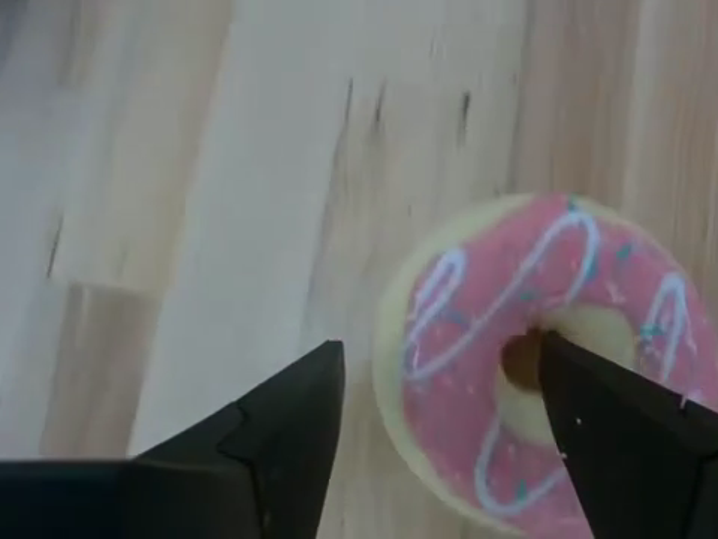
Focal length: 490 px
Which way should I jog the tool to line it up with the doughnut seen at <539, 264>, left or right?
right
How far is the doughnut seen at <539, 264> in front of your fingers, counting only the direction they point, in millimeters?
9 mm
